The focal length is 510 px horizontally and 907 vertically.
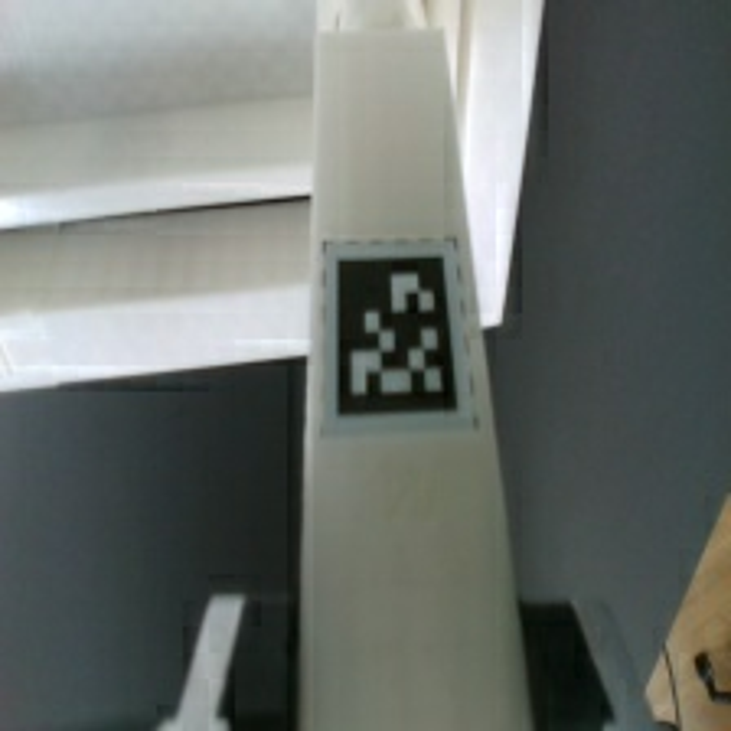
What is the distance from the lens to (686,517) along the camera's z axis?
1.045 feet

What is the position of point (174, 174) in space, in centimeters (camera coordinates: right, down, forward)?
(-6.4, -3.4, 16.8)

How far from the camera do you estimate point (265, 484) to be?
275 mm

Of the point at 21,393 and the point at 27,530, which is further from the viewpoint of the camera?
the point at 27,530

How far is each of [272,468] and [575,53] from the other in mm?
178

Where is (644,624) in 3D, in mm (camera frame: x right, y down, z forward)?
(195, 106, 368)

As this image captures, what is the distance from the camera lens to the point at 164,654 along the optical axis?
0.334 m

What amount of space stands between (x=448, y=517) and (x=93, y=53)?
0.158 m

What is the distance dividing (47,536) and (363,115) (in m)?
0.254

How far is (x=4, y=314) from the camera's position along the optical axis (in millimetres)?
183

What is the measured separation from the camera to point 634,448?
0.939ft

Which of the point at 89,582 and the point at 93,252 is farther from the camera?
the point at 89,582

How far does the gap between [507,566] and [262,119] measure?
0.442ft

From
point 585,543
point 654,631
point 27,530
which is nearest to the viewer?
point 27,530

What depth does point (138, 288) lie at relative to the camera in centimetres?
18.7

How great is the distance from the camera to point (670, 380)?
10.48 inches

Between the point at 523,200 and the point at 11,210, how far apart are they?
0.186 metres

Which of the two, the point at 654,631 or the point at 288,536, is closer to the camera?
the point at 288,536

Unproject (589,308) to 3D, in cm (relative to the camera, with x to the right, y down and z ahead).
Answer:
(10.2, -1.4, 24.2)

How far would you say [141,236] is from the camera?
0.649 feet

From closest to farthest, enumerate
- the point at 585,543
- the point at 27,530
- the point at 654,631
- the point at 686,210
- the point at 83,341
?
the point at 83,341
the point at 686,210
the point at 27,530
the point at 585,543
the point at 654,631

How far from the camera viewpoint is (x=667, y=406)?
27.4 centimetres

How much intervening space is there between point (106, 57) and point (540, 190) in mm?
165
